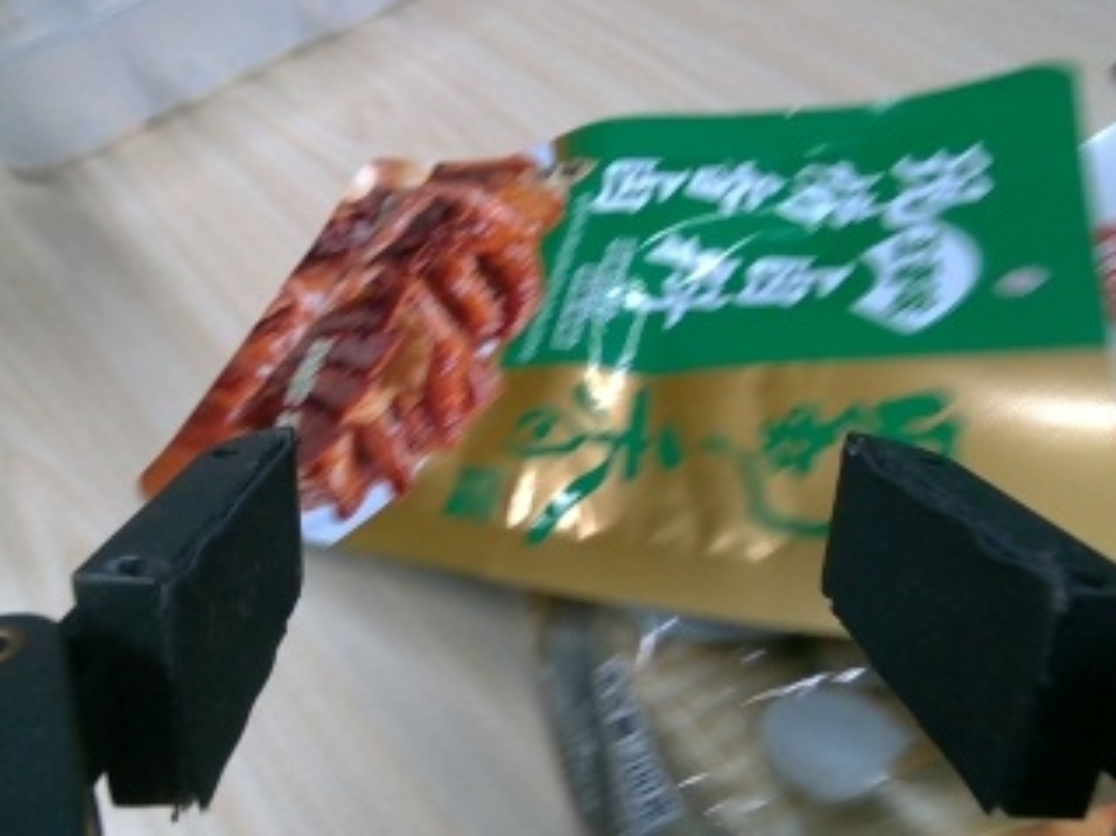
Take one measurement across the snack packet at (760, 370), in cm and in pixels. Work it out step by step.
Real size ≈ 22.8 cm
Endpoints: (168, 444), (1102, 328)
Size in the image = √((1102 − 168)² + (444 − 328)²) = 941 px
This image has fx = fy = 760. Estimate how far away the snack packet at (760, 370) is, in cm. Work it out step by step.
Distance = focal length × real size / size in the image = 760 × 22.8 / 941 = 18.4 cm
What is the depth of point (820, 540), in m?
0.145
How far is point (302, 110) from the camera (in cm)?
32.2
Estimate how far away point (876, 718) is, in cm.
14.3
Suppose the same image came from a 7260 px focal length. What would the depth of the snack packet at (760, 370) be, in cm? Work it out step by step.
Distance = focal length × real size / size in the image = 7260 × 22.8 / 941 = 175.9 cm
